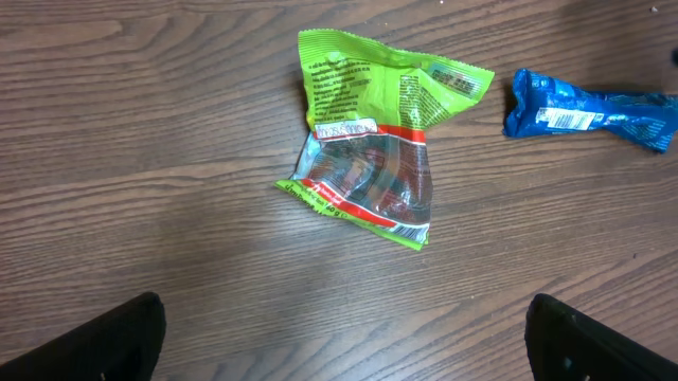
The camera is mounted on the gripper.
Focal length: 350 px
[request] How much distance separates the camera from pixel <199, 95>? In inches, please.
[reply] 11.0 in
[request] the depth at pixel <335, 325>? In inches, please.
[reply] 11.5 in
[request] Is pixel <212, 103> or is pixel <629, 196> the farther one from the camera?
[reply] Pixel <629, 196>
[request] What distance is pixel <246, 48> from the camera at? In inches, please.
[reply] 11.3 in
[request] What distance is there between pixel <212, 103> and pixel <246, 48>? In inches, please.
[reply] 2.2 in
